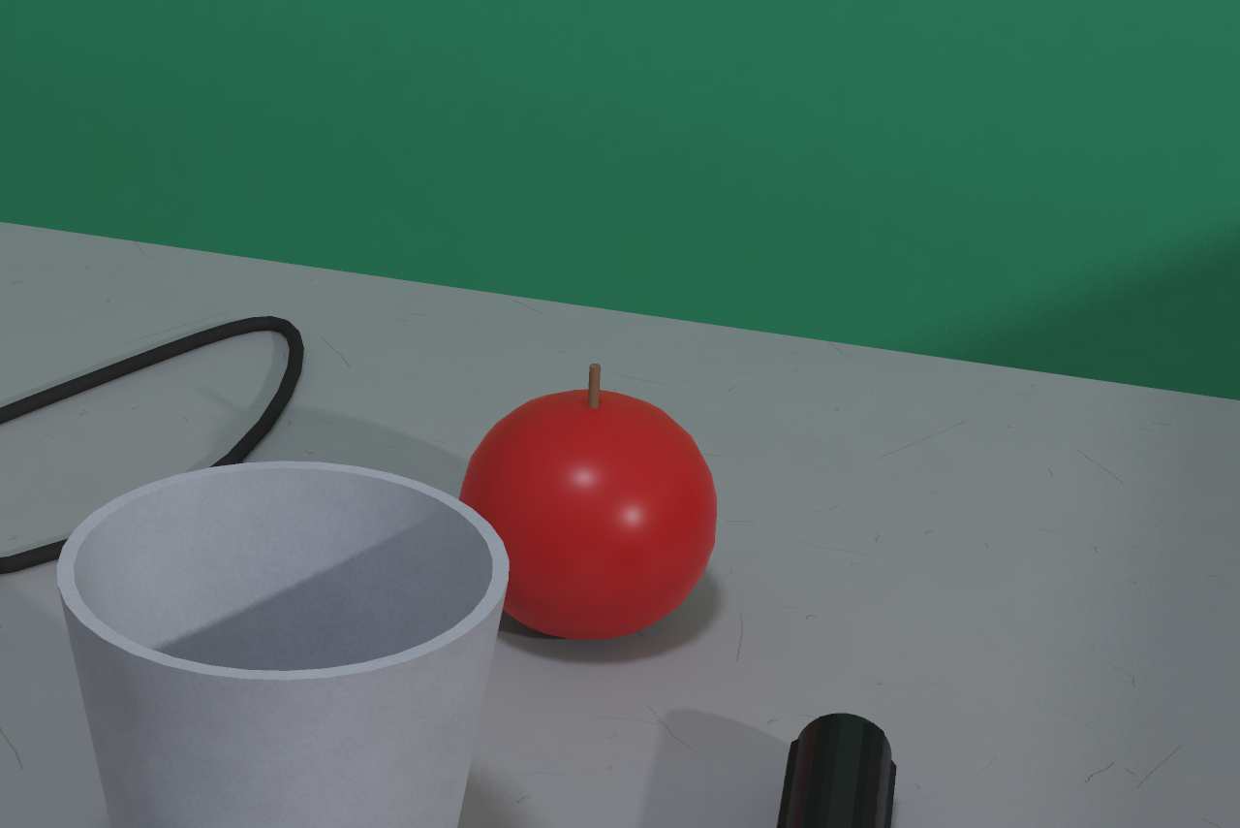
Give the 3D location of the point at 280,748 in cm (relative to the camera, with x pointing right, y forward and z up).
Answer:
(-5.8, 49.3, -5.8)

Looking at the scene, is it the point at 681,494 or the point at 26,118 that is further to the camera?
the point at 26,118

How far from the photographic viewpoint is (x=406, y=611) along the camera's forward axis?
1.826ft

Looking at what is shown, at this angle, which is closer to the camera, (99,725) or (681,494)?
(99,725)

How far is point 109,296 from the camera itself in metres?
0.827

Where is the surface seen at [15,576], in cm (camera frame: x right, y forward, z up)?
(-14.3, 67.8, -3.8)

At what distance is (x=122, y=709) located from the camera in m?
0.501

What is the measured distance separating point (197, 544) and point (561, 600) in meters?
0.111

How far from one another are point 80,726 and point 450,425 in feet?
0.561

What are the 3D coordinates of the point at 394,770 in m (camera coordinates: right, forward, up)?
(-0.040, 0.506, -0.063)

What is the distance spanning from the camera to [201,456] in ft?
2.424

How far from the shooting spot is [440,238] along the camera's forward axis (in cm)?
95.4

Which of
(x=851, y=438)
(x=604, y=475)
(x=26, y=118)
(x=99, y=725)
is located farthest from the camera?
(x=26, y=118)

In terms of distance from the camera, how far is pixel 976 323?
0.920m

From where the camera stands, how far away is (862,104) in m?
0.899

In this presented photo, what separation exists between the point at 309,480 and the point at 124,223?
44.6cm

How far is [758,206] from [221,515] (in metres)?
0.397

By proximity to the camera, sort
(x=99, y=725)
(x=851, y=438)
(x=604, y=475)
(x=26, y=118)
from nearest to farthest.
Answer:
(x=99, y=725)
(x=604, y=475)
(x=851, y=438)
(x=26, y=118)

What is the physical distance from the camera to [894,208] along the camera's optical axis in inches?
35.86

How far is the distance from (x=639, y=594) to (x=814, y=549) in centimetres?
8.2

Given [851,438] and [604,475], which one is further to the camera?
[851,438]

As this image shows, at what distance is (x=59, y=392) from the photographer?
761 millimetres

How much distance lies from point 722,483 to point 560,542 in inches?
4.48
